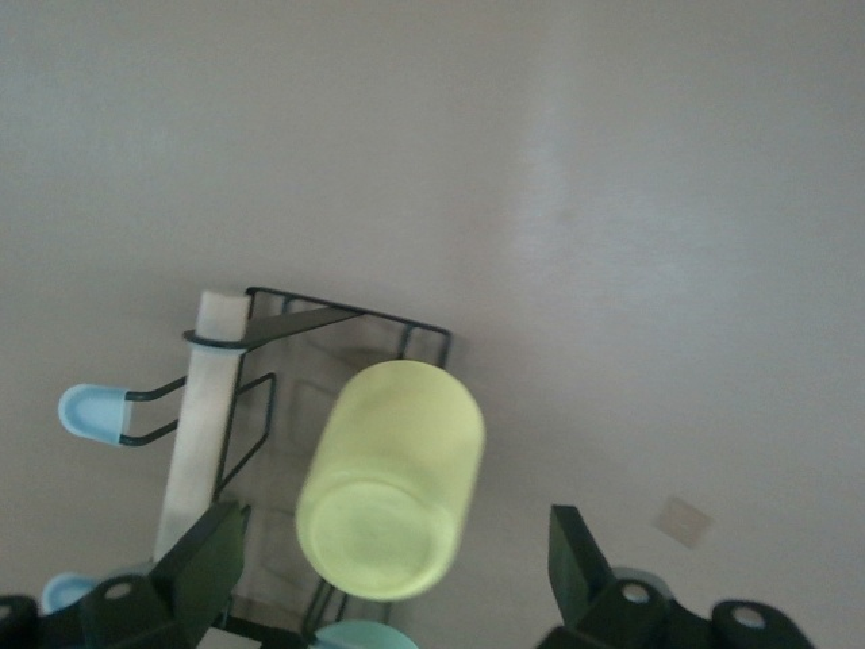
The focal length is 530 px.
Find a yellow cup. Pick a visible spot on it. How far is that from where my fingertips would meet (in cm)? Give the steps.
Where the fingertips would meet: at (401, 517), depth ≈ 16.4 cm
Yellow cup: at (391, 479), depth ≈ 17.9 cm
Ahead = object depth − fingertip depth = 17.9 − 16.4 = 1.5 cm
Right of the fingertips ≈ -0.4 cm
Down from the fingertips ≈ -0.8 cm
Distance = √(ahead² + right² + down²) = √(1.5² + (-0.4)² + (-0.8)²) = 1.7 cm
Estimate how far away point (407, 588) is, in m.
0.18
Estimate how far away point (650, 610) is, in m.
0.10
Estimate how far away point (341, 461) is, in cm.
18.6
